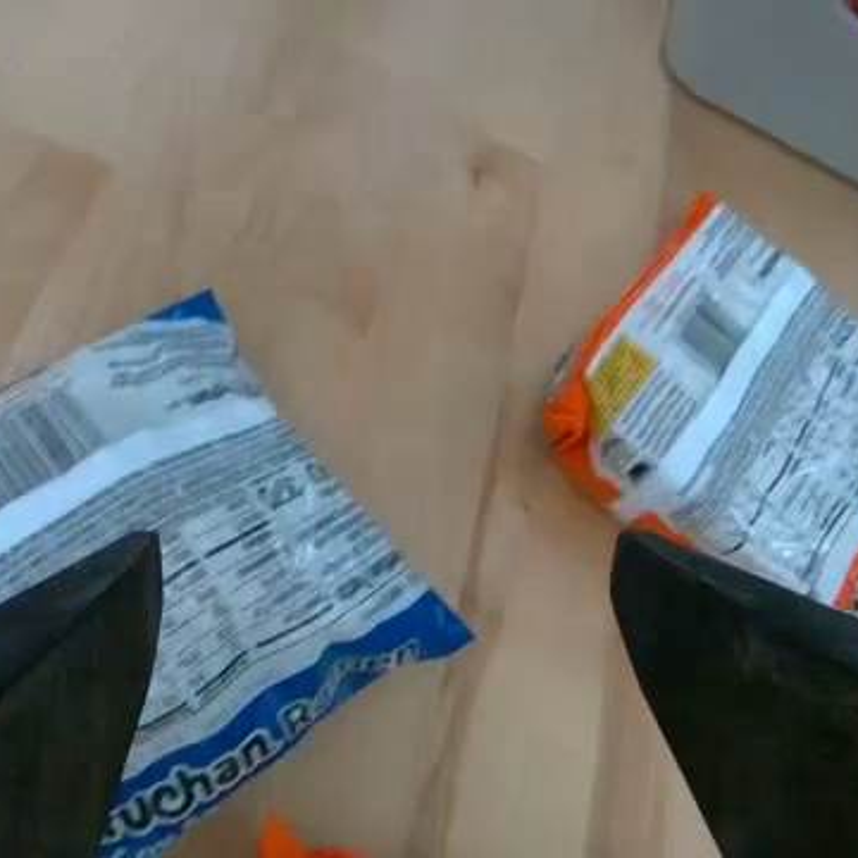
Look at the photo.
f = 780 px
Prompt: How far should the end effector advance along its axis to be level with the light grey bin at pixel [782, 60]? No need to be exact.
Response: 23 cm.

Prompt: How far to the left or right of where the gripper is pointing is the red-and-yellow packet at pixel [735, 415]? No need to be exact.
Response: 11 cm right.

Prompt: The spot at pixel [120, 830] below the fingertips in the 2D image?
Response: Yes.

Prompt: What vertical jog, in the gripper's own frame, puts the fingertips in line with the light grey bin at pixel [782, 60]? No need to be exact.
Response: 9 cm up.

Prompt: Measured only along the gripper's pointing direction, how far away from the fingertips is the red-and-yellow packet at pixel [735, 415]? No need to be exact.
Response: 12 cm.

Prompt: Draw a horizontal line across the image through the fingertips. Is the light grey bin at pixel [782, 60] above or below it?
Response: Above.

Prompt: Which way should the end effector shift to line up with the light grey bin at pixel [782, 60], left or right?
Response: Right.

